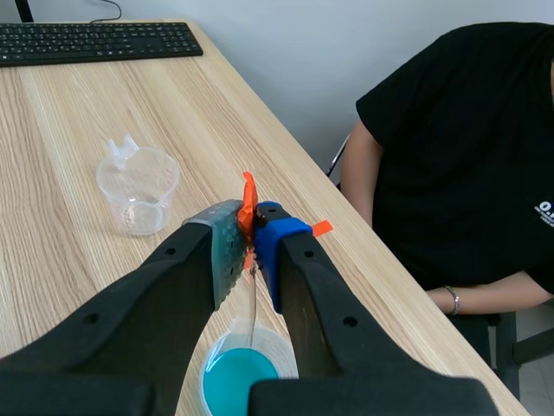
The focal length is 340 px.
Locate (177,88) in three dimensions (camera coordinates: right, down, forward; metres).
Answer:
(-0.205, -0.229, 0.662)

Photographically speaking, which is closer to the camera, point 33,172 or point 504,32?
point 33,172

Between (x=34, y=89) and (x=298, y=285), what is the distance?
679mm

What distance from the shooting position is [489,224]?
1.972ft

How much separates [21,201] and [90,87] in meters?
0.26

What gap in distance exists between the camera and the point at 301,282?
82 mm

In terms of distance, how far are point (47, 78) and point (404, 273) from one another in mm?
691

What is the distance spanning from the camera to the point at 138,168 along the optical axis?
0.45 meters

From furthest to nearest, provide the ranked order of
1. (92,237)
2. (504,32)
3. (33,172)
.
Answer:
(504,32) → (33,172) → (92,237)

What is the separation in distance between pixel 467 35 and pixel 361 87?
1.093ft

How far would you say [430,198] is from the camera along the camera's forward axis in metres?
0.64

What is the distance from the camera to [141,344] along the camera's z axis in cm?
7.1

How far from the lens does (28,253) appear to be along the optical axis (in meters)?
0.40

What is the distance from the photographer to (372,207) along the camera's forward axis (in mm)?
733

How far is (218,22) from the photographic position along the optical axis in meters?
0.83

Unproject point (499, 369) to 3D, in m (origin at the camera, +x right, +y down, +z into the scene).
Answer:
(0.740, 0.557, 1.138)

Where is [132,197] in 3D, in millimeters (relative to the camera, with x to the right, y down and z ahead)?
(-214, -12, 481)

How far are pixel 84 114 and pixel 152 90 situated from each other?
13.5 centimetres

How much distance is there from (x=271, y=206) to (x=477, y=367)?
0.47m

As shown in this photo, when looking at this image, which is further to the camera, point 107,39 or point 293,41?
point 293,41

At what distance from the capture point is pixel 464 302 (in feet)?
2.11

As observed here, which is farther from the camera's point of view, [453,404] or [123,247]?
[123,247]

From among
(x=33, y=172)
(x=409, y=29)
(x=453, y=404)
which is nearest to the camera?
(x=453, y=404)
